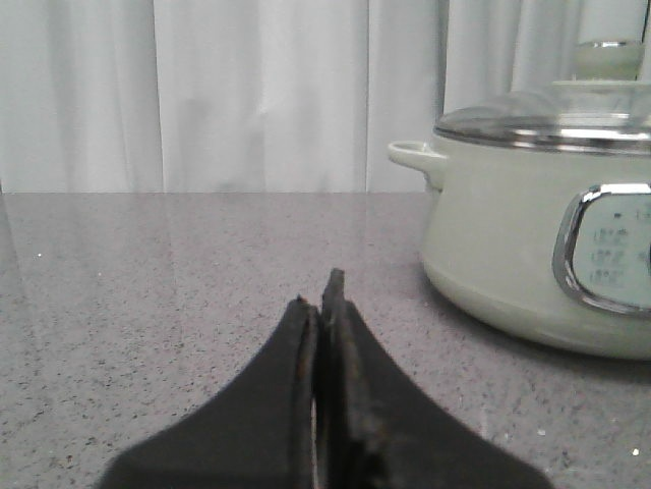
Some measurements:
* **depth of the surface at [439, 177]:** 14.1 in
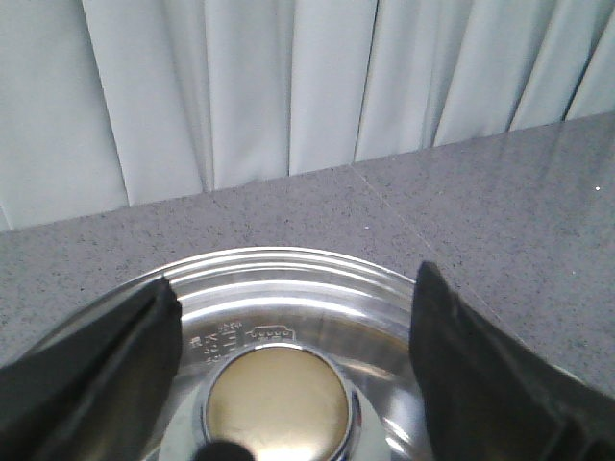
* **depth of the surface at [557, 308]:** 16.7 in
